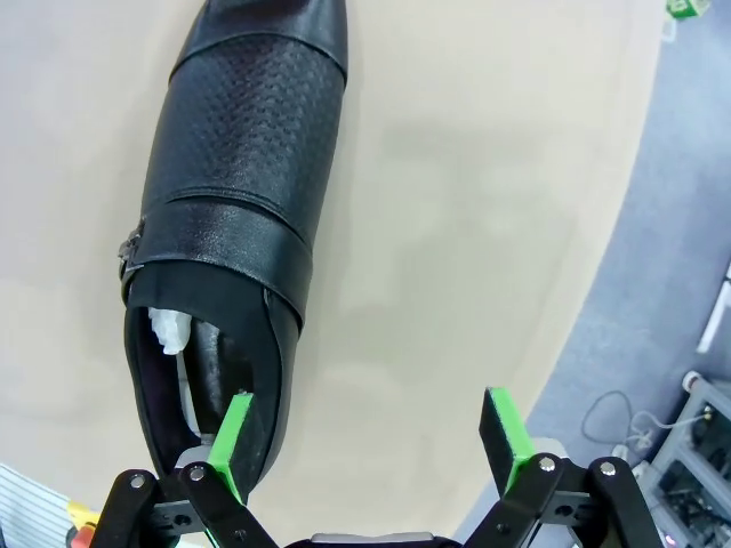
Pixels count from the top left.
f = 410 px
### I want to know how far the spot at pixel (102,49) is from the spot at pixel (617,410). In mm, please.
1788

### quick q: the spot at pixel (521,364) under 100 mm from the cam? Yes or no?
no

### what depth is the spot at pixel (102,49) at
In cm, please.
17.1

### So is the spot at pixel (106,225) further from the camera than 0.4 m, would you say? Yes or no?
no

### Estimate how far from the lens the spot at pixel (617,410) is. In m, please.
1.385

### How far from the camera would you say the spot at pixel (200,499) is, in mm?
81

